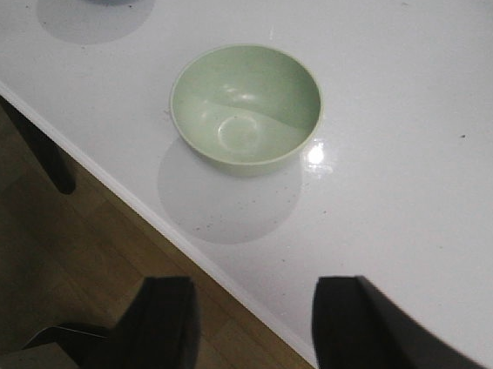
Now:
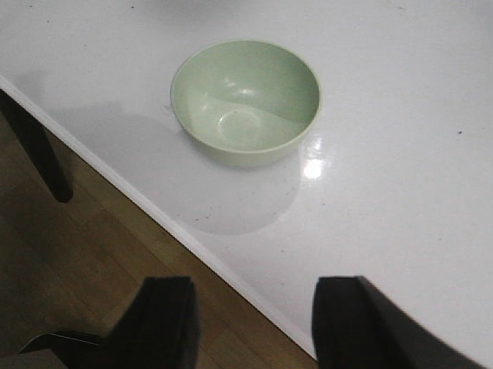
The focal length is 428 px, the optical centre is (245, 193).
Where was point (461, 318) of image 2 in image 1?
[461, 327]
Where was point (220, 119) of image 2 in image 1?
[220, 126]
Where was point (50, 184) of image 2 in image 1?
[53, 177]
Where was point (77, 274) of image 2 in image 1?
[82, 266]
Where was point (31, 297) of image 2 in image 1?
[37, 289]
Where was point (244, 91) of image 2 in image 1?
[244, 96]
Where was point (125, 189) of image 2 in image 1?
[126, 197]
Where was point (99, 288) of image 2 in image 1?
[104, 280]
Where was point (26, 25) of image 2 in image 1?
[23, 27]
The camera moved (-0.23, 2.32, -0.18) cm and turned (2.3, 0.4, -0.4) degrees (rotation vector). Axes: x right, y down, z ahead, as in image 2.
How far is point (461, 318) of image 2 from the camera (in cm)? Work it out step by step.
Match in image 1: (461, 327)
Lens distortion: small
Without the rotation = (461, 327) rotated by (-2.3, -0.4, 0.4) degrees = (459, 347)
Shift in y = 347 − 318 = 29 px
Pixels from centre = 347 − 193 = 154 px
Depth = (focal length × move down − pixels from centre × move ahead) ÷ shift = (428 × 2.32 − 154 × (-0.18)) ÷ 29 = (992.96 − (-27.72)) ÷ 29 = 1020.68 ÷ 29 = 35.2 cm
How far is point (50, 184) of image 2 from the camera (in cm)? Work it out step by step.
Match in image 1: (53, 177)
Lens distortion: small
Without the rotation = (53, 177) rotated by (-2.3, -0.4, 0.4) degrees = (50, 193)
Shift in y = 193 − 184 = 9 px, too small to triangulate
Estimated depth ≈ 111.6 cm
